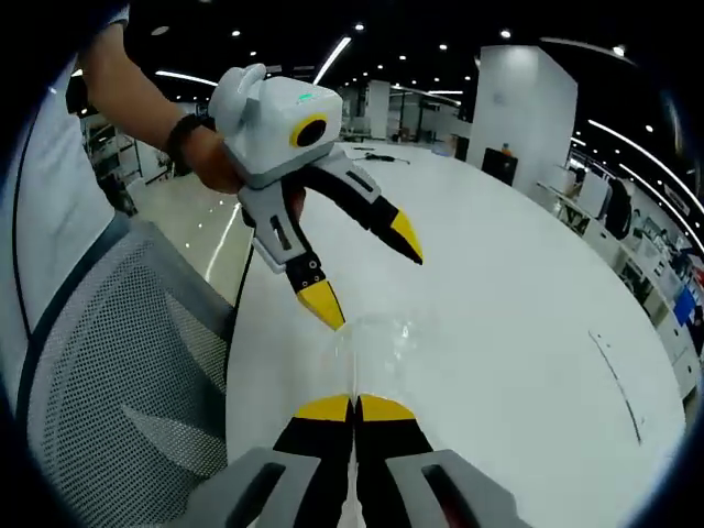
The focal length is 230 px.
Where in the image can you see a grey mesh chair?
(121,363)

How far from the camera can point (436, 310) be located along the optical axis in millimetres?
292

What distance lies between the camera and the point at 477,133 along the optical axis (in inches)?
82.35

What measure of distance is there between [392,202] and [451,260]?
25.0cm

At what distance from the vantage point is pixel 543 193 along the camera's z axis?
174.5 cm

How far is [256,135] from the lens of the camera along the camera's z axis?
4.22 inches

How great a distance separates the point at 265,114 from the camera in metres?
0.098

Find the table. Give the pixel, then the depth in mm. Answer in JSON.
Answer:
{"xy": [517, 297], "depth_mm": 320}

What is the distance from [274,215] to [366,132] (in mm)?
5817

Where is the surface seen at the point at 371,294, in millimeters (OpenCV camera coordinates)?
(24, 21, 309)

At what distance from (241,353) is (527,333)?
1.250 feet

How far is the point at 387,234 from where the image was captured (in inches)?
7.61

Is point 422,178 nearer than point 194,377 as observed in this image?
No

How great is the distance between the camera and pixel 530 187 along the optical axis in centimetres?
176.5

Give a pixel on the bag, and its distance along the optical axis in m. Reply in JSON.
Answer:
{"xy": [380, 337], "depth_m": 0.258}

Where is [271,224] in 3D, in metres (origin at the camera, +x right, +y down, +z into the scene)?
(-0.058, -0.038, 0.154)

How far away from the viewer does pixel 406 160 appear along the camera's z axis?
1.056 metres

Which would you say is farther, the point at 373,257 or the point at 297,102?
the point at 373,257

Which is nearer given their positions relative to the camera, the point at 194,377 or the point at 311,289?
the point at 311,289

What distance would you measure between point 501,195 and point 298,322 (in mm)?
980
